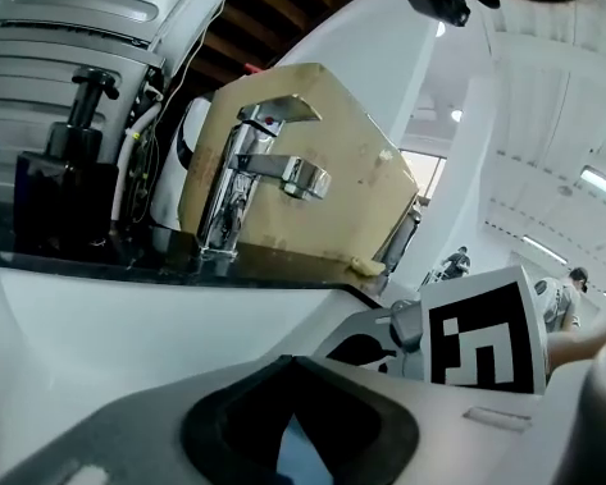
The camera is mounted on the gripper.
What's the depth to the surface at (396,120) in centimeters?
~72.2cm

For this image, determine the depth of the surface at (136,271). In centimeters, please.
~11.8cm

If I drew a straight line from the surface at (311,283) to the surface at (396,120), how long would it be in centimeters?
~82.9cm

